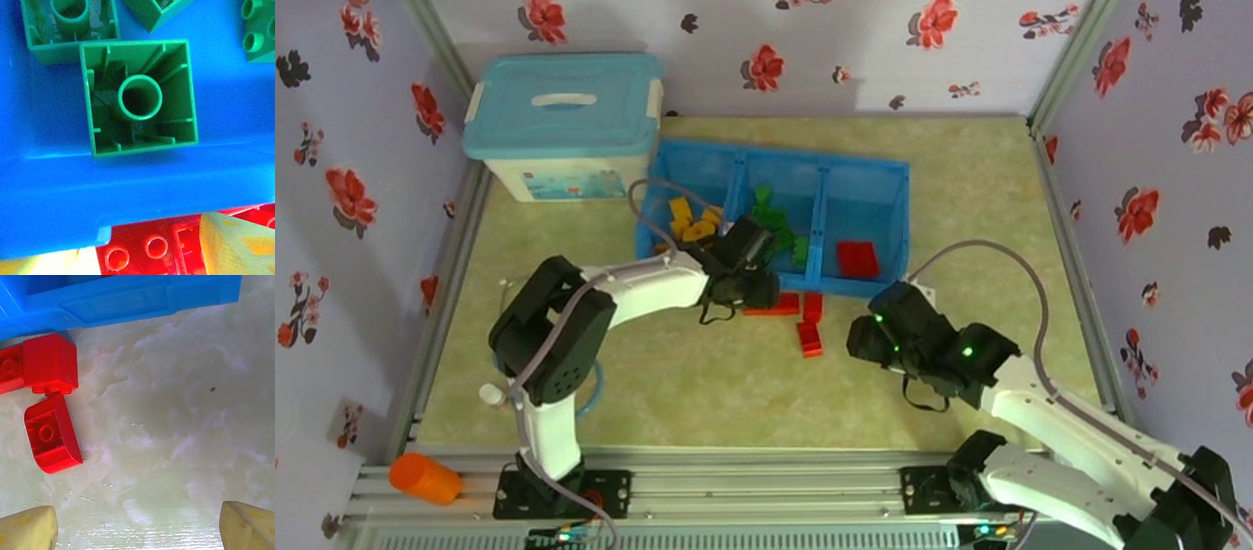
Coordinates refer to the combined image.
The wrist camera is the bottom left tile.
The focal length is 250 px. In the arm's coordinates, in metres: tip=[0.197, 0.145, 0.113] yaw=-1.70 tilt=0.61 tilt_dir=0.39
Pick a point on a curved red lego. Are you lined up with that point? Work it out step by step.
Curved red lego: pixel (53, 439)
Going straight down, the gripper lands at: (183, 476)
Error right in the picture ≈ -0.097 m
Error up in the picture ≈ 0.031 m
Picture right, in the arm's axes = (cos(yaw), sin(yaw)) = (cos(-1.70), sin(-1.70)) = (-0.129, -0.992)
Picture up, in the arm's axes = (-sin(yaw), cos(yaw)) = (0.992, -0.129)
Move = error right × picture right + error up × picture up = -0.097 × (-0.129, -0.992) + 0.031 × (0.992, -0.129) = (0.043, 0.092) m
Goal = tip + move = (0.197, 0.145) + (0.043, 0.092) = (0.240, 0.237) m
Distance to move = √(0.043² + 0.092²) = 0.102 m
Lined up (within 0.02 m)? 0.102 ≥ 0.02, so no
